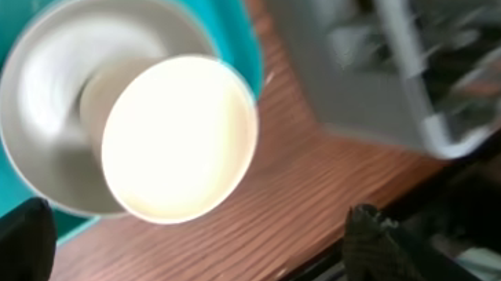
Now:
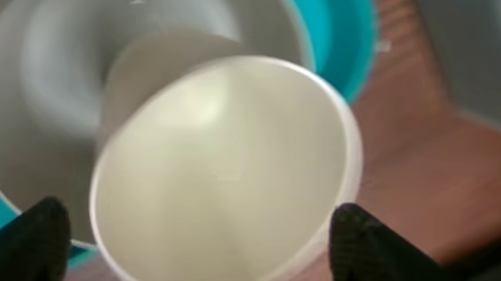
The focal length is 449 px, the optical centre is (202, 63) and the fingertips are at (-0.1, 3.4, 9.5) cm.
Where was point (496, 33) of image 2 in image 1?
[333, 64]
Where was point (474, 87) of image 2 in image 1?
[328, 104]
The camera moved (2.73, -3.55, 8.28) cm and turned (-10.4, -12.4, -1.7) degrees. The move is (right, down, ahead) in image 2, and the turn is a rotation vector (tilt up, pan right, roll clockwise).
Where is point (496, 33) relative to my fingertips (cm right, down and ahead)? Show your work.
Same point in image 1: (333, 64)
Lens distortion: small
Without the rotation = (333, 64) rotated by (10.4, 12.4, 1.7) degrees = (452, -17)
Shift in y = -17 - 33 = -50 px
Pixels from centre = -17 - 63 = -80 px
Depth = (focal length · move down - pixels from centre · move ahead) / shift = (449 · (-3.55) - (-80) · 8.28) / (-50) = (-1593.95 - (-662.4)) / (-50) = -931.55 / (-50) = 18.6 cm
Right of the camera = (x - centre x) · depth / focal length = (496 - 202) · 18.6 / 449 = 12.2 cm
Down from the camera = (y - centre y) · depth / focal length = (33 - 63) · 18.6 / 449 = -1.2 cm
From the fingertips = (right, down, depth) - fingertips = (12.2, -1.2, 18.6) - (-0.1, 3.4, 9.5) = (12.3, -4.6, 9.1) cm
Between the fingers? no
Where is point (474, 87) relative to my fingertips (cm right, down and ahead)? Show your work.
Same point in image 1: (328, 104)
Lens distortion: small
Without the rotation = (328, 104) rotated by (10.4, 12.4, 1.7) degrees = (441, 28)
Shift in y = 28 - 87 = -59 px
Pixels from centre = 28 - 63 = -35 px
Depth = (focal length · move down - pixels from centre · move ahead) / shift = (449 · (-3.55) - (-35) · 8.28) / (-59) = (-1593.95 - (-289.8)) / (-59) = -1304.15 / (-59) = 22.1 cm
Right of the camera ≈ 13.6 cm
Down from the camera ≈ 1.2 cm
From the fingertips = (right, down, depth) - fingertips = (13.6, 1.2, 22.1) - (-0.1, 3.4, 9.5) = (13.7, -2.2, 12.6) cm
Between the fingers? no
